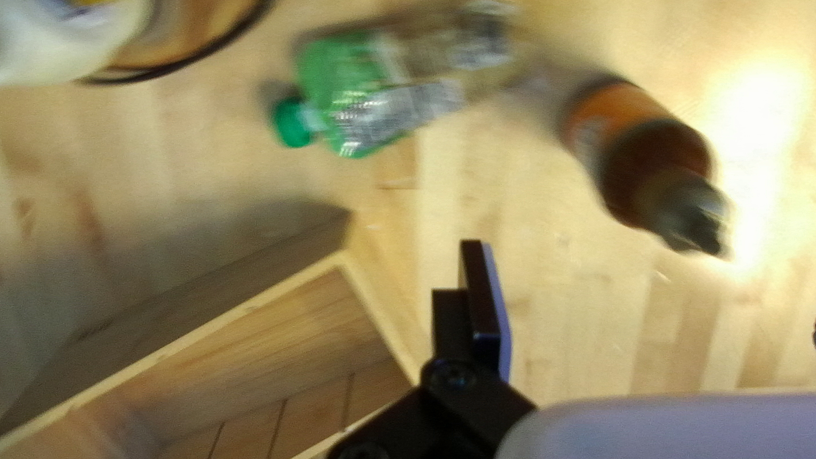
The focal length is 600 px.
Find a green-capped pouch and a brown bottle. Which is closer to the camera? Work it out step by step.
Green-capped pouch: pixel (391, 76), depth ~ 35.7 cm
Brown bottle: pixel (650, 163), depth ~ 27.2 cm
Depths: 27.2 < 35.7
Answer: brown bottle
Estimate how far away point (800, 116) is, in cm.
38.3
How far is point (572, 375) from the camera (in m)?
0.481
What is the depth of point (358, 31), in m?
0.361
